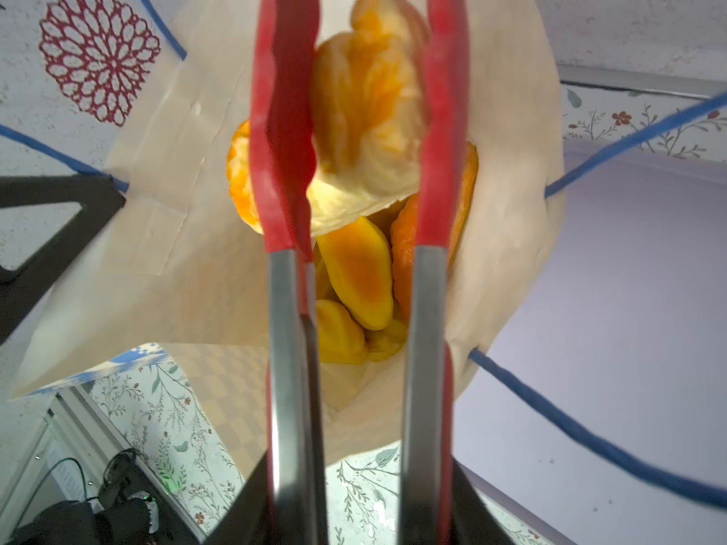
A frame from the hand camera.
- What's the camera depth reading for pixel (601,414)? A rough figure will do. Tell me briefly.
- It's 30 cm away.
- Pixel (544,368) vs pixel (188,219): is the first one nearer the camera? True or false?
- False.
- dist pixel (544,368) to pixel (690,38)? A rough figure will do. Tell me briefly.
- Straight line: 38 cm.
- Compare the depth of pixel (573,111) and pixel (106,251); which is closer to the camera? Tell me briefly.
- It looks like pixel (106,251) is nearer.
- Tell me the distance from the viewpoint to pixel (690,38). A rough figure will do. Tell me briefly.
- Approximately 34 cm.
- Is distance camera to pixel (194,445) smaller than 22 cm? True or false?
- False.
